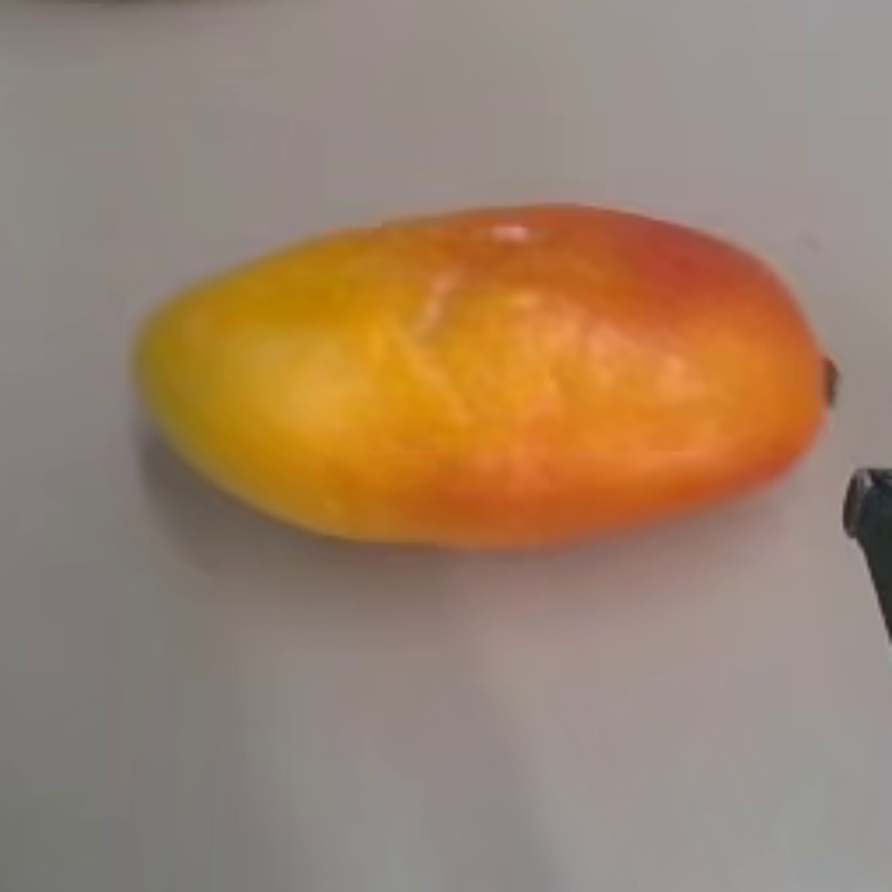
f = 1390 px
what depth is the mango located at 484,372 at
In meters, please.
Approximately 0.203 m.

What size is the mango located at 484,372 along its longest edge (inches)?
Approximately 4.1 in.

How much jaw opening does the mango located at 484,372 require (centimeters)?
Approximately 5.2 cm.

